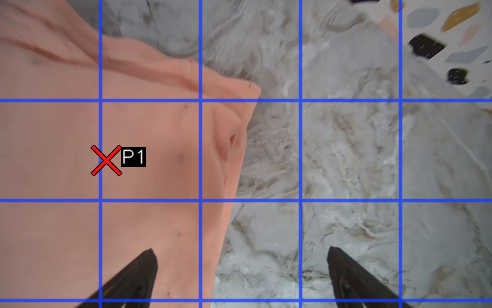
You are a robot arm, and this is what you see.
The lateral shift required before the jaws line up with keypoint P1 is 3.6 in left.
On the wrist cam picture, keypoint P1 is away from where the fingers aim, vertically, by 1.4 in up.
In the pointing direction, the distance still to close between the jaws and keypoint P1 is 1.8 in.
